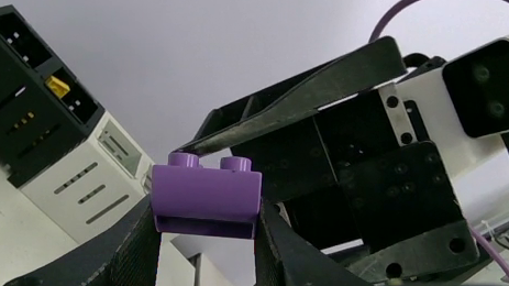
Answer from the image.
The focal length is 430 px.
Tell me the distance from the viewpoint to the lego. 0.122 metres.
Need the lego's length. 0.031 metres.
